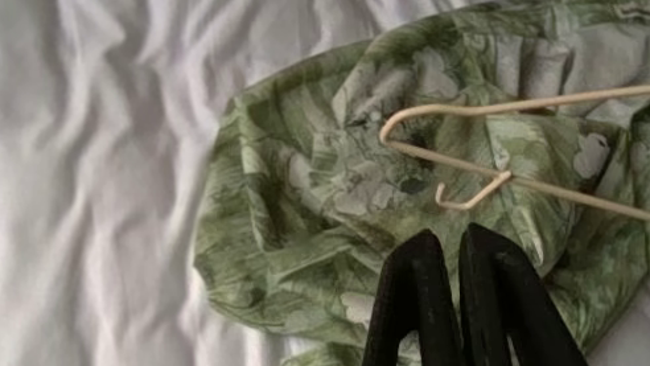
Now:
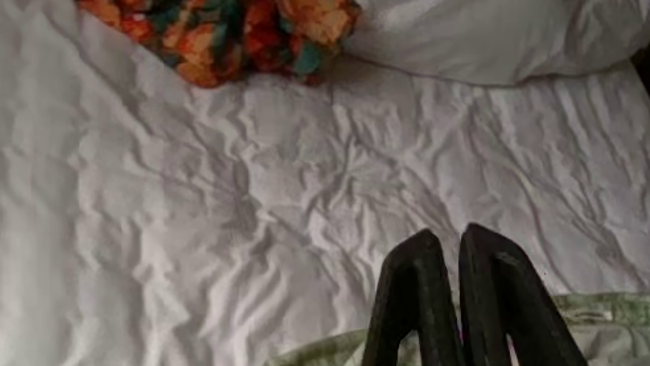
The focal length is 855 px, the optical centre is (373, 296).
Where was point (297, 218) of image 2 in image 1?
out of view
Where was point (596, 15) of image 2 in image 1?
out of view
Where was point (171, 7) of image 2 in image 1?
out of view
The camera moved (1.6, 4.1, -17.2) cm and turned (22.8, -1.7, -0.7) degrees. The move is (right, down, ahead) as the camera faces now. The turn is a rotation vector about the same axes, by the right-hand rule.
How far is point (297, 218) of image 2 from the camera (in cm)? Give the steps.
Same point in image 1: out of view, so can't triangulate
Depth: about 94.0 cm
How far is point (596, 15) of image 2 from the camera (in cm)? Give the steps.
Same point in image 1: out of view, so can't triangulate
Depth: about 128.3 cm
